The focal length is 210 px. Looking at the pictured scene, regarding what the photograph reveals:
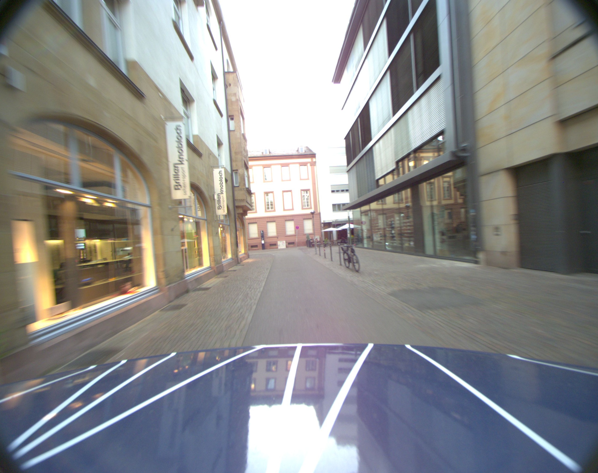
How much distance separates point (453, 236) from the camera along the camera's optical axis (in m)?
11.6

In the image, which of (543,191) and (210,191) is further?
(210,191)

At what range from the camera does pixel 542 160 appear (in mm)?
5440

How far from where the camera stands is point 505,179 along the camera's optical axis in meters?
6.40

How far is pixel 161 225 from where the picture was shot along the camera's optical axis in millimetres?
5501

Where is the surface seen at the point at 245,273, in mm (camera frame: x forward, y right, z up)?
(10483, -2727, -1713)

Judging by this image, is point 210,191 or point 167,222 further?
point 210,191

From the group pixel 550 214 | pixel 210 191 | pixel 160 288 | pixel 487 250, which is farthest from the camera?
pixel 210 191

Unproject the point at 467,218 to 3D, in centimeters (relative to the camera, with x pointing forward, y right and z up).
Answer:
(791, 630, 75)

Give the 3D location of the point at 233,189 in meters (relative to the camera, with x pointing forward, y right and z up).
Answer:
(14.07, -4.45, 3.28)

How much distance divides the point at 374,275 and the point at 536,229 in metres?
4.75

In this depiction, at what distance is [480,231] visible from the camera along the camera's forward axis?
719 cm

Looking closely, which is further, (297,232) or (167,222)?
(297,232)

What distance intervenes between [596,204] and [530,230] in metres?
1.27

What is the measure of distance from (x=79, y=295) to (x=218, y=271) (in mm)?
5927

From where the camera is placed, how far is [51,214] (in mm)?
3444

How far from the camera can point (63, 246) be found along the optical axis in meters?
3.49

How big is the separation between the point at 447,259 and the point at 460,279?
3.01 meters

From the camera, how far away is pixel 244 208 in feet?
49.1

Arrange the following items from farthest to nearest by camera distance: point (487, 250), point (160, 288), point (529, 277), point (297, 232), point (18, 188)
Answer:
point (297, 232) > point (487, 250) > point (529, 277) > point (160, 288) > point (18, 188)

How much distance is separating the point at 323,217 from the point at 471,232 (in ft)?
80.5

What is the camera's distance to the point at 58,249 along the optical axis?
3500 millimetres

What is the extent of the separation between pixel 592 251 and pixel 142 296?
11.1m
